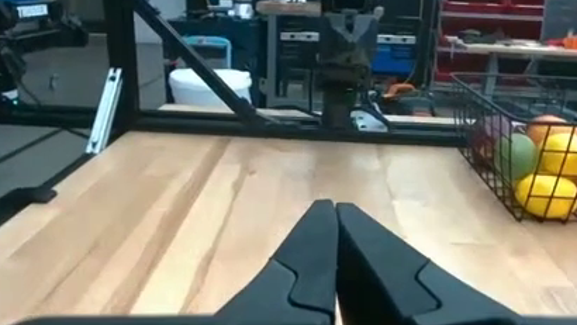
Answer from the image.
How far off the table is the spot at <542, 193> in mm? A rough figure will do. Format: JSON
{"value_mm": 37}
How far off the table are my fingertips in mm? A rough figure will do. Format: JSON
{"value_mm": 187}
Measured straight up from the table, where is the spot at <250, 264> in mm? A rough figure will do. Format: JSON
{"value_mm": 0}
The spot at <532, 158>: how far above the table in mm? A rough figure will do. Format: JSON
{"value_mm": 68}
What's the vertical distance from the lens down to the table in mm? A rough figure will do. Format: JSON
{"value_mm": 238}
